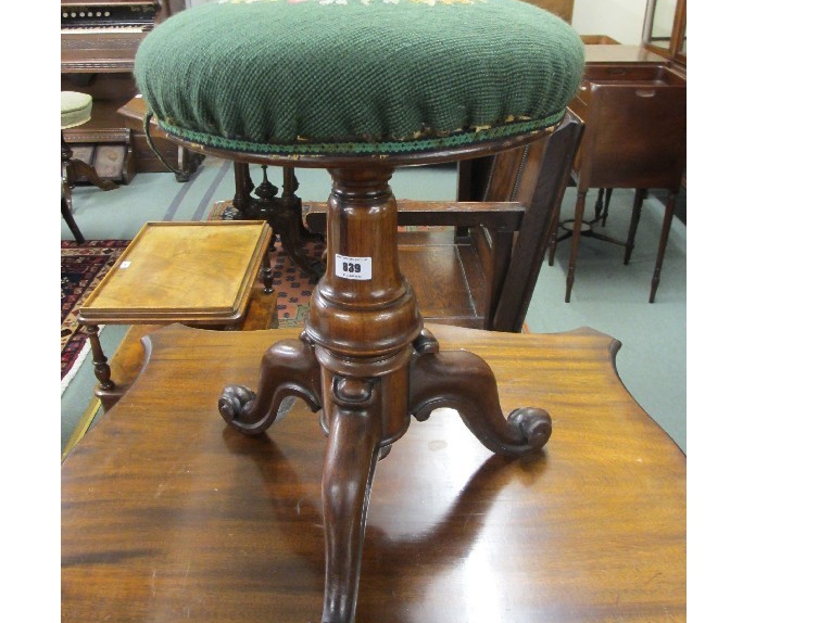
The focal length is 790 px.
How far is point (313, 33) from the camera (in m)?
0.55
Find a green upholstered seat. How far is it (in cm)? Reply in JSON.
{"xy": [359, 68], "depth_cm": 53.6}
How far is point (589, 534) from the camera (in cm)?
82.0
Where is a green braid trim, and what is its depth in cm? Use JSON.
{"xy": [364, 148], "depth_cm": 57.2}
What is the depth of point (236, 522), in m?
0.84
